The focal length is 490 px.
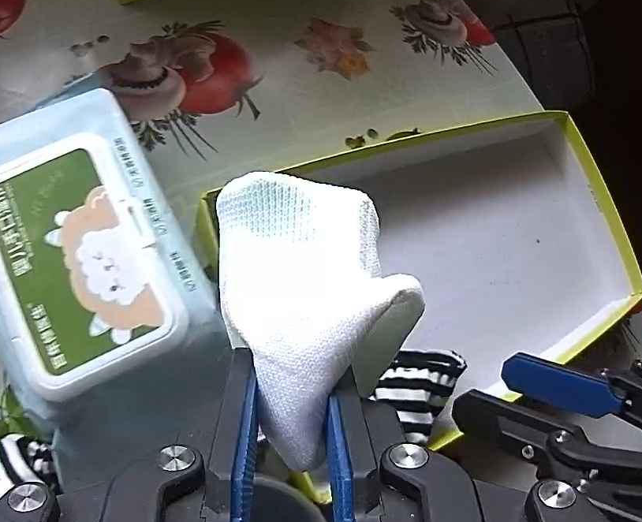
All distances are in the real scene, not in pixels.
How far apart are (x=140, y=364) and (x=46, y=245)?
56 millimetres

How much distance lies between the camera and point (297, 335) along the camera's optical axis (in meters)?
0.11

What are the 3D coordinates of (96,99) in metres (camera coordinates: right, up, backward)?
(-0.098, 0.071, -0.189)

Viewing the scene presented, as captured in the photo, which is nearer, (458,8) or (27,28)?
(27,28)

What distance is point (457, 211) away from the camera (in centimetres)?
30.0

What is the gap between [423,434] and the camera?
0.703 ft

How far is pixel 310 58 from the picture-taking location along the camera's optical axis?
0.30 metres

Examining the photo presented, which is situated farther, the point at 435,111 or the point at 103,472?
the point at 435,111

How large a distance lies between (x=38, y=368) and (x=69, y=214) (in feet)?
0.19

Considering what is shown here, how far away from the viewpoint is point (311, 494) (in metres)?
0.20

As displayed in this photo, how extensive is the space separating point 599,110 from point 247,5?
848mm

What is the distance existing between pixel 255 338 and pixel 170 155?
0.17 meters

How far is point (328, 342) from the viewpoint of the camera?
0.11 meters

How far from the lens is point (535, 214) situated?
1.059 feet

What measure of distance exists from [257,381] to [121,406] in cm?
8.4

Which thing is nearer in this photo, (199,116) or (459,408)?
(459,408)

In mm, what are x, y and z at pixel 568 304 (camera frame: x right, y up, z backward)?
(176, -32, -313)

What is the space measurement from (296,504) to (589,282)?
0.900ft

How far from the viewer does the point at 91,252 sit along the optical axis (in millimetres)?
163

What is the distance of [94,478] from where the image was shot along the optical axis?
6.68 inches

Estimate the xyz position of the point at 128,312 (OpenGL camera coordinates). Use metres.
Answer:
(-0.068, -0.019, -0.161)

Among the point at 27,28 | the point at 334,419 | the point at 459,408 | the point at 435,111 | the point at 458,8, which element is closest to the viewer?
the point at 334,419

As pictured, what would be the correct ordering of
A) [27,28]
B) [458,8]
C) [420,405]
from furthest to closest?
[458,8] → [27,28] → [420,405]
